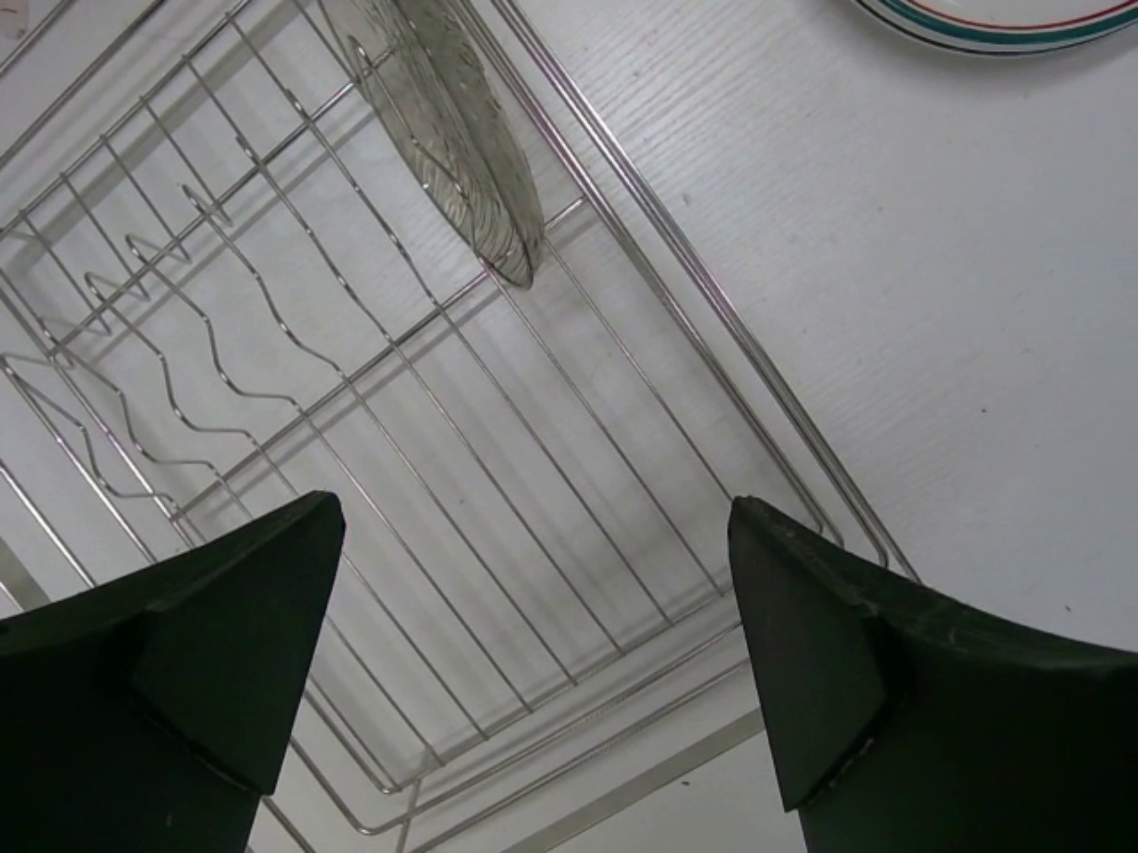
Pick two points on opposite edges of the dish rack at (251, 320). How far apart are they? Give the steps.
Real size ~ 43.0 cm
Edge pixels: (130, 107), (581, 767)
Apparent size = sqrt((581 - 130)**2 + (767 - 107)**2) = 799 px
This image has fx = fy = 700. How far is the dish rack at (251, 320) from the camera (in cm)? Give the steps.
Depth = focal length * real size / apparent size = 700 * 43.0 / 799 = 37.7 cm
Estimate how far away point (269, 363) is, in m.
0.375
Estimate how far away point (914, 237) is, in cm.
32.7
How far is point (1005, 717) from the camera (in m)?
0.056
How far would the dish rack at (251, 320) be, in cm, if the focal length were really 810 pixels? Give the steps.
Depth = focal length * real size / apparent size = 810 * 43.0 / 799 = 43.6 cm
